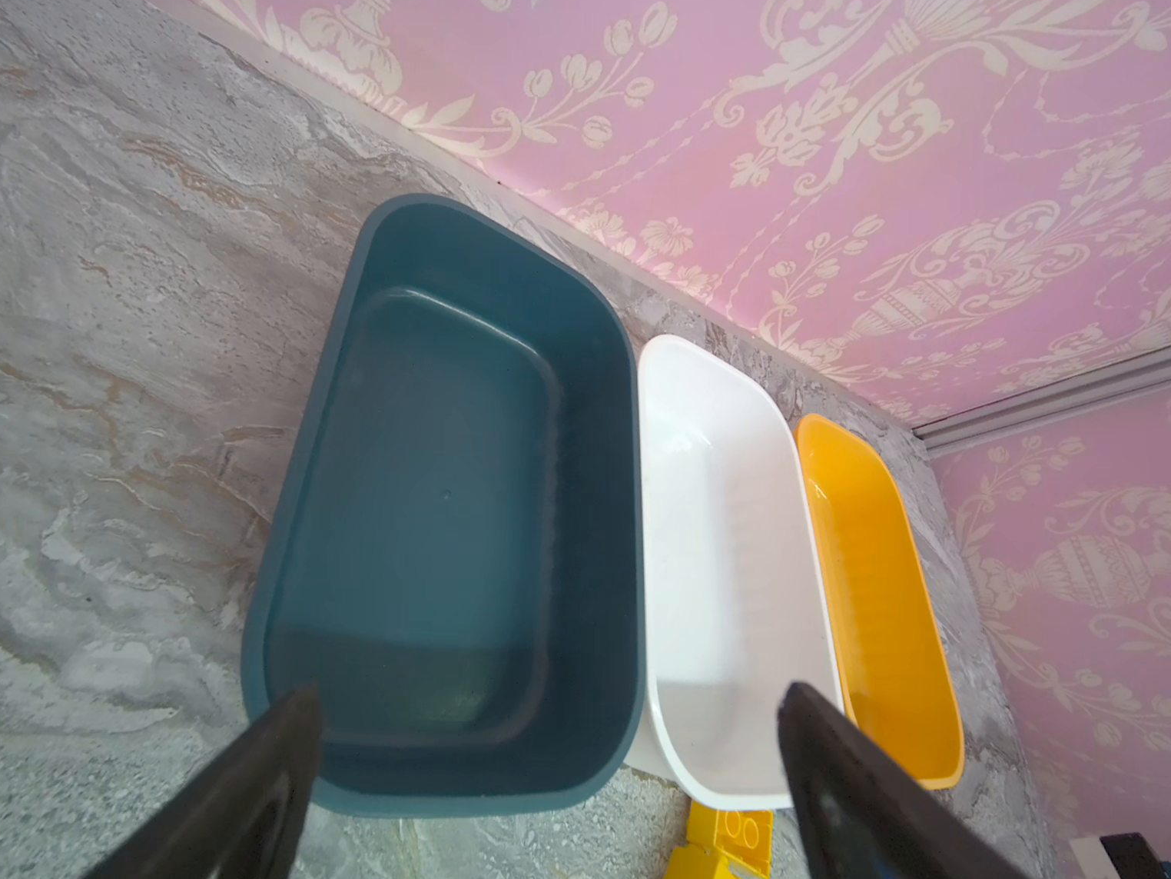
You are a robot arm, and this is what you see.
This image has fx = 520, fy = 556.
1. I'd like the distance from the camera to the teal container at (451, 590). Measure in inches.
10
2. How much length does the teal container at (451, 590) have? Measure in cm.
24
